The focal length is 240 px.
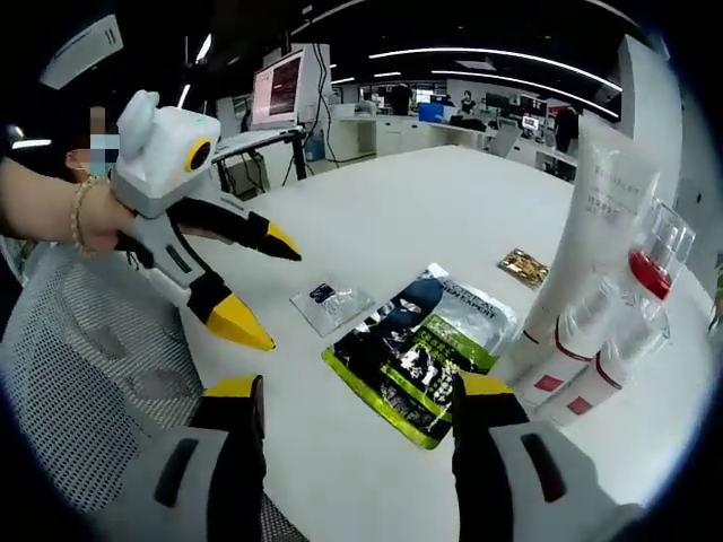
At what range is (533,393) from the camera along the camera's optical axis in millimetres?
106

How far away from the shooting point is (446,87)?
457.7 centimetres

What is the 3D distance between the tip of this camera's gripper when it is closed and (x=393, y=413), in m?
0.048

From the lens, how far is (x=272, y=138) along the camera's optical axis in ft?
1.699

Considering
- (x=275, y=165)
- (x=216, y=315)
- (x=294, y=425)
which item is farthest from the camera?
(x=275, y=165)

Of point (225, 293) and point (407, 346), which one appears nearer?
point (225, 293)

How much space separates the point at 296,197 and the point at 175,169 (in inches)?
14.95

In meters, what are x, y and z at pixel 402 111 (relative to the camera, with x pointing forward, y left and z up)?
(3.861, -0.877, 3.164)

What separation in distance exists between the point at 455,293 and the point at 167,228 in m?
0.257

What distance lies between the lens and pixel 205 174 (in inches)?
6.31

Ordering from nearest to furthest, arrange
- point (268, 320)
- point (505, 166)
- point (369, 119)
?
point (268, 320), point (505, 166), point (369, 119)

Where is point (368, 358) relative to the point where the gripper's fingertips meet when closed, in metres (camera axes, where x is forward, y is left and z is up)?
(0.054, 0.003, -0.013)

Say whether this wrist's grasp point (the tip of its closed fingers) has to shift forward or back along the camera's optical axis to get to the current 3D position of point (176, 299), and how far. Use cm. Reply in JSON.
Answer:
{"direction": "back", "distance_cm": 2.1}

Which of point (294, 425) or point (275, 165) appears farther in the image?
point (275, 165)

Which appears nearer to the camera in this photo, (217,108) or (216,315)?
(216,315)

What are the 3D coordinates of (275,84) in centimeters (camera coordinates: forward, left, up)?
(53.6, 25.6, 58.3)

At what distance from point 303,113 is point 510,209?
4249 millimetres

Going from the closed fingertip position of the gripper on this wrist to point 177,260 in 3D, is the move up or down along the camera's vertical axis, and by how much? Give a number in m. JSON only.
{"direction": "up", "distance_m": 0.063}

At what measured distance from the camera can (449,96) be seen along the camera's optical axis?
458.2cm

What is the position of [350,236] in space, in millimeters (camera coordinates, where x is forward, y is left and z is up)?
(333, 10, 50)

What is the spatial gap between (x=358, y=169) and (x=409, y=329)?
1.726 ft

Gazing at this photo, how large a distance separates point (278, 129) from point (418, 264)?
1.861 feet

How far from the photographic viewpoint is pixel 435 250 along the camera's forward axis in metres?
0.296

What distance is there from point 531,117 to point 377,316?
5.357 meters

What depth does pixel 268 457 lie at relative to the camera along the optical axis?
0.119m

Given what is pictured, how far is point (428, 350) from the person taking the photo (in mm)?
180

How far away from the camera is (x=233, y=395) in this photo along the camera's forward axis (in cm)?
8.1
